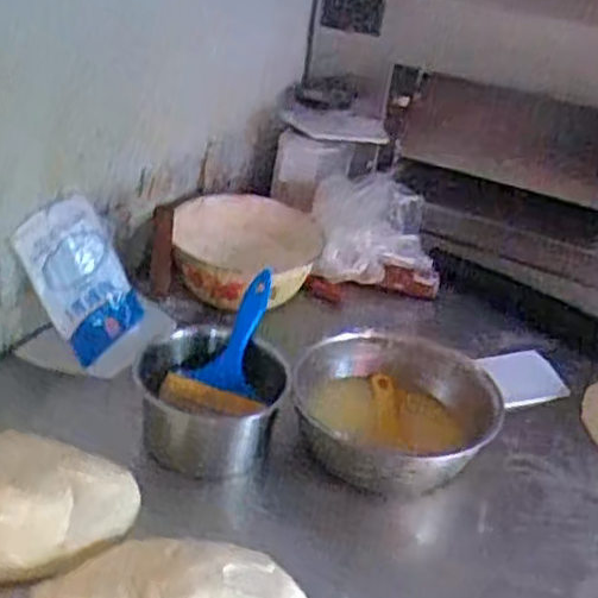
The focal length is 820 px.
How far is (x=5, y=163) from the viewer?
83.3 cm

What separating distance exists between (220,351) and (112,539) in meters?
0.227

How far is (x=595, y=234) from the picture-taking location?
3.975 ft

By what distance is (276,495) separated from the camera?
30.95 inches

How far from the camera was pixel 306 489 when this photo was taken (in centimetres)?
79.1

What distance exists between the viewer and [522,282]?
46.69 inches

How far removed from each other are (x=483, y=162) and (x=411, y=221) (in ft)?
0.746

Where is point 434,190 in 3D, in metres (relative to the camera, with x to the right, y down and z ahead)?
(0.204, -0.163, 1.288)

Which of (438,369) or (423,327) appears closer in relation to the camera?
(438,369)

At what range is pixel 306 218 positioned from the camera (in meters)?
1.064

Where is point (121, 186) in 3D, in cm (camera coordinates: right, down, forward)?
(-21.1, -13.4, 97.8)

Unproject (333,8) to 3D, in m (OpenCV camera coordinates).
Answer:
(0.046, -0.403, 1.192)

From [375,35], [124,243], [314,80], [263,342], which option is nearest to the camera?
[263,342]

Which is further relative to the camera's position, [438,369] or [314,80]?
[314,80]

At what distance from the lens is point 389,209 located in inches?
43.95

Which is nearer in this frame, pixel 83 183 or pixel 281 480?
pixel 281 480

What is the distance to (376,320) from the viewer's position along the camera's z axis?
1117 mm

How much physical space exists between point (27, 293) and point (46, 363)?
0.080 meters

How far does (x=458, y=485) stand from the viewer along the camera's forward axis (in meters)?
0.808

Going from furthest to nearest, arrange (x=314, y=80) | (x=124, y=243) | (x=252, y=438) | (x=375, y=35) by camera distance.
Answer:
(x=314, y=80) → (x=375, y=35) → (x=124, y=243) → (x=252, y=438)

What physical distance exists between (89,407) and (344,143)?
19.38 inches

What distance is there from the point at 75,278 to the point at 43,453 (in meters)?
0.261

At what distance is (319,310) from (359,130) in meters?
0.251
